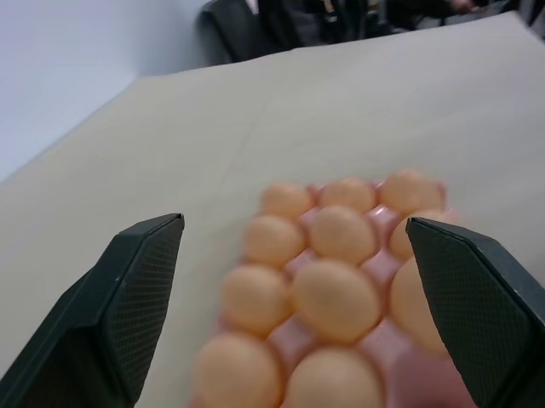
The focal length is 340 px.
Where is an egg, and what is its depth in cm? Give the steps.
Location: (352, 378)
Opposite edges: (290, 377), (378, 377)
Span in the image = 378 - 290 = 88 px
True span ≈ 3.9 cm
Depth = focal length × true span / span in the image = 340 × 3.9 / 88 = 15.1 cm
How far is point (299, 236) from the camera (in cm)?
23.3
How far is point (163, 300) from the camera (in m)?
0.083
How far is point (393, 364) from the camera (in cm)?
15.0
